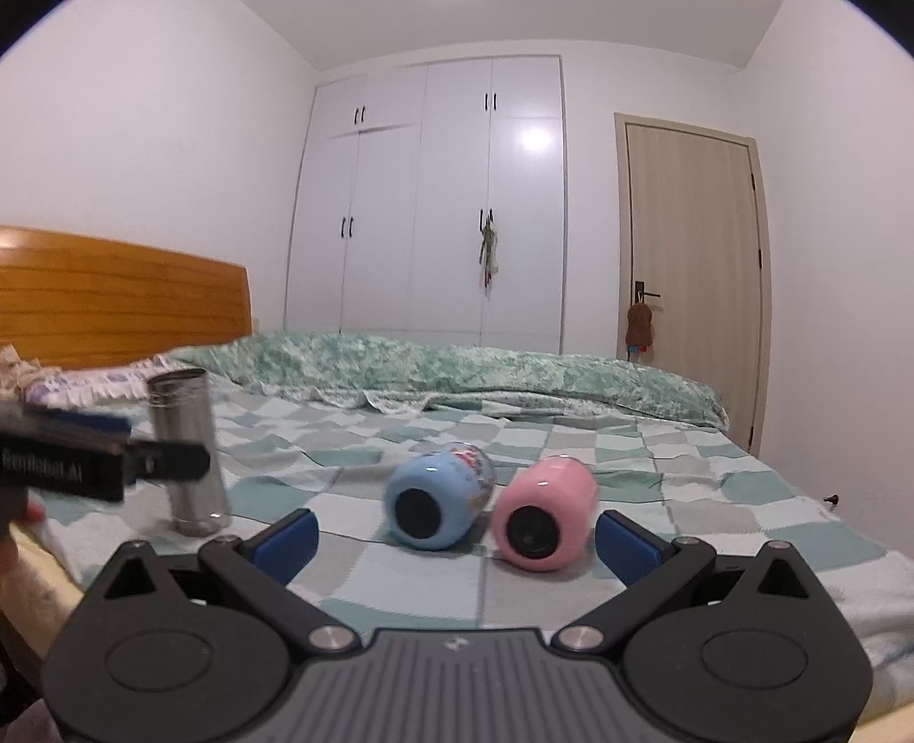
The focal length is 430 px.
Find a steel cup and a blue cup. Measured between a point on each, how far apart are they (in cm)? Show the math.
Steel cup: pixel (197, 500), depth ≈ 32.1 cm
Blue cup: pixel (436, 495), depth ≈ 33.8 cm
Offset across the image ≈ 21.6 cm
Depth offset = 33.8 - 32.1 = 1.7 cm
Distance = √(offset across the image² + depth offset²) = √(21.6² + 1.7²) = 21.7 cm
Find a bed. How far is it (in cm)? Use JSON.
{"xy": [714, 469], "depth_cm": 56.9}
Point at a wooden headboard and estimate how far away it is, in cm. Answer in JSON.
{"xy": [113, 298], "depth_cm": 119.1}
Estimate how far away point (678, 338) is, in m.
2.013
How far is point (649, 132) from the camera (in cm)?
187.5
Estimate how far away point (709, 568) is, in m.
0.077
